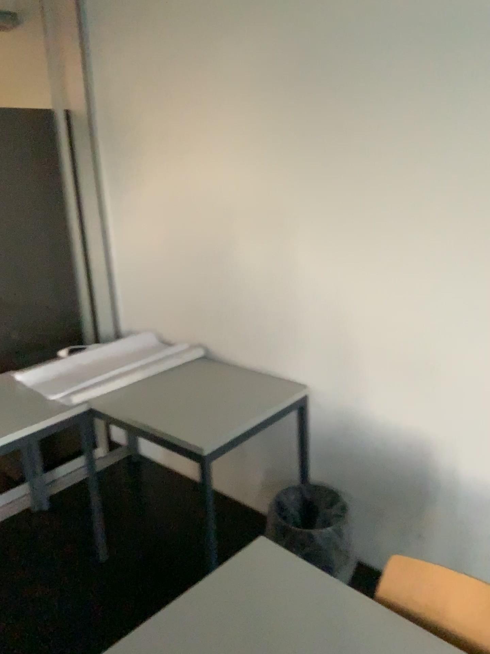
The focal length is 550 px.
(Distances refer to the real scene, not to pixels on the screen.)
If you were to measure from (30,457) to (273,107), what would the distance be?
1.90 m

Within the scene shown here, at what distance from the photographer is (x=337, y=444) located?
2.18 metres

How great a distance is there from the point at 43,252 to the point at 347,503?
191 cm

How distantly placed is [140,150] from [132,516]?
1714mm

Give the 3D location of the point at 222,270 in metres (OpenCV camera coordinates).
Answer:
(-0.10, -0.21, 2.38)

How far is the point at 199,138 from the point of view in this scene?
7.48 ft

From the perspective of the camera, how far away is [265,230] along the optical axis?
85.3 inches

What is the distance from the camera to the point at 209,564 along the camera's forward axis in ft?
7.02

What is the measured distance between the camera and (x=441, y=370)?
1.80m

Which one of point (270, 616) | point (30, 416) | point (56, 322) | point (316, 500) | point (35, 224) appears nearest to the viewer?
point (270, 616)

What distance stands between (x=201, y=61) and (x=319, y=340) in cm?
119

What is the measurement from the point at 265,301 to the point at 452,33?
44.7 inches

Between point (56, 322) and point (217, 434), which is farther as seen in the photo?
point (56, 322)

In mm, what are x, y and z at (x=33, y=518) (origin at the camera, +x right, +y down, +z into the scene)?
(-1006, 948, 2615)

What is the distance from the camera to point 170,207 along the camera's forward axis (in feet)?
8.20

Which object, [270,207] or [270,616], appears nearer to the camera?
[270,616]

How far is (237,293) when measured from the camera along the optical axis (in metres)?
2.35

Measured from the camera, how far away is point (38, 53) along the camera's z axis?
9.52 feet

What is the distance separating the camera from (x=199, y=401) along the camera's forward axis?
2094mm

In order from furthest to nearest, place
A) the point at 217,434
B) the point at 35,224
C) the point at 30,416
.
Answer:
1. the point at 35,224
2. the point at 30,416
3. the point at 217,434

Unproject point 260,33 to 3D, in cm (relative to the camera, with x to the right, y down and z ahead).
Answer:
(6, -103, 196)

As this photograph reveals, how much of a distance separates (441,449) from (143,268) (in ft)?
5.33

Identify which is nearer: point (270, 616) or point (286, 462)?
point (270, 616)
